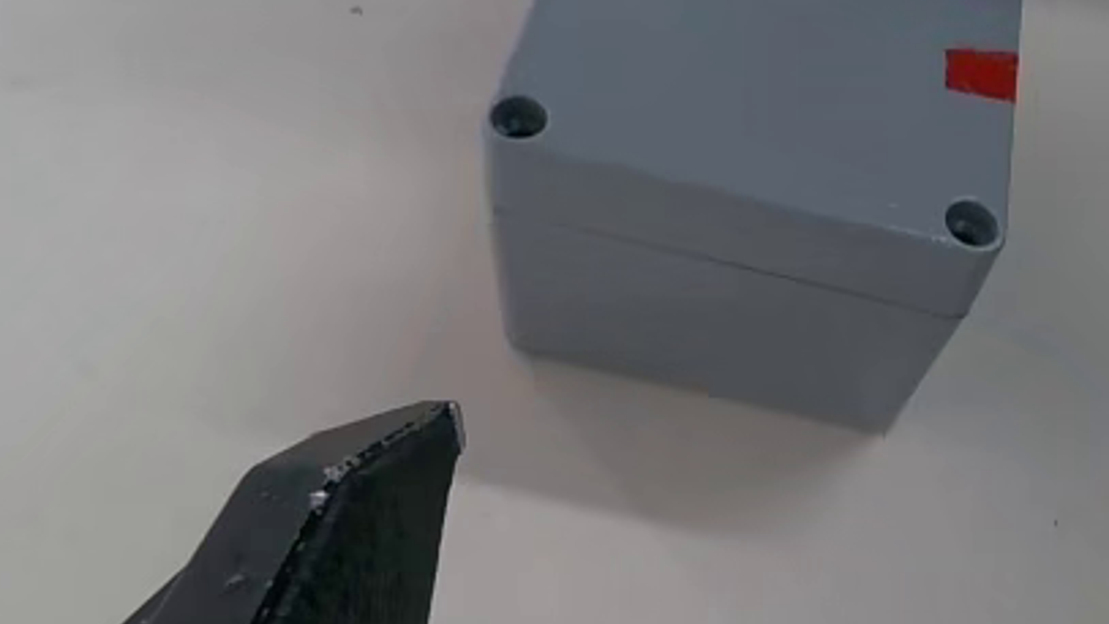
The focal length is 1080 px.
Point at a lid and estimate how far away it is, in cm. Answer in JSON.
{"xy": [797, 34], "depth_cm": 15.8}
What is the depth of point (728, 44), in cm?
15.5
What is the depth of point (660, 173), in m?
0.141
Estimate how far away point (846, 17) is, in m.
0.162
